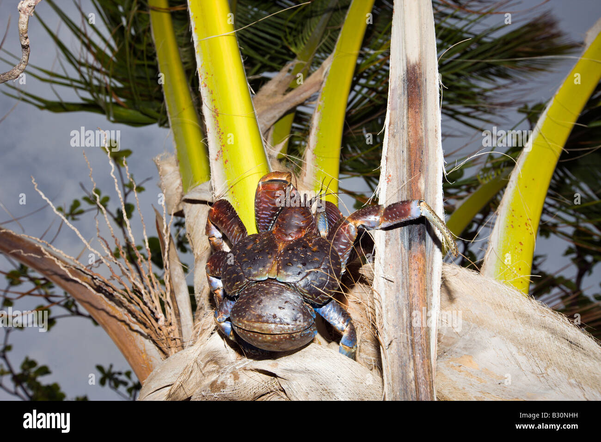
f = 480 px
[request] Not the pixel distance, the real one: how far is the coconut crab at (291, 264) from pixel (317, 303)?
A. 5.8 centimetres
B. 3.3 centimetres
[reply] A
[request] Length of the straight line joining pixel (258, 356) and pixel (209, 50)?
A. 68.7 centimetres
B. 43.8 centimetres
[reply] B
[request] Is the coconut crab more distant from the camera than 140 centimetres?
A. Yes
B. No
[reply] B
